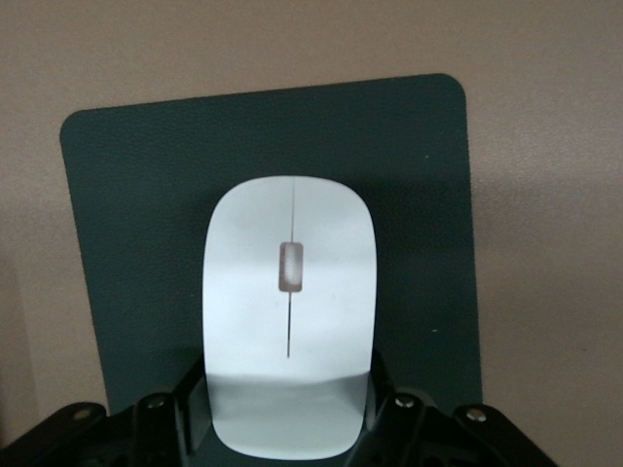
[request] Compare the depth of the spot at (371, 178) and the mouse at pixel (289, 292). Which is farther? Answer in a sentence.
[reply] Comparing how far the spot at (371, 178) and the mouse at pixel (289, 292) are from the camera, the farther is the spot at (371, 178).
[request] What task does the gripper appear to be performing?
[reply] Grasping or releasing a computer mouse
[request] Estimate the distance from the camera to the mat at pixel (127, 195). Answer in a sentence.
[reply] The distance between the lens and the mat at pixel (127, 195) is 15.2 centimeters.
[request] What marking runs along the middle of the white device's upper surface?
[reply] A thin dark line runs lengthwise along the middle of it.
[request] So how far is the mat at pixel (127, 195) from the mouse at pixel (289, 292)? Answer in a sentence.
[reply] The distance of the mat at pixel (127, 195) from the mouse at pixel (289, 292) is about 7.9 centimeters.
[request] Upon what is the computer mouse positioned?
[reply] The computer mouse is positioned on a dark green pad.
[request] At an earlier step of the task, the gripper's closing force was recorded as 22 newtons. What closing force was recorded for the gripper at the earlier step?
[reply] The recorded closing force was 22 newtons.
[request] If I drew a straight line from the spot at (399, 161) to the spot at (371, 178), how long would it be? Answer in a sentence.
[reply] The spot at (371, 178) lies at a distance from the spot at (399, 161) of about 1.4 centimeters.
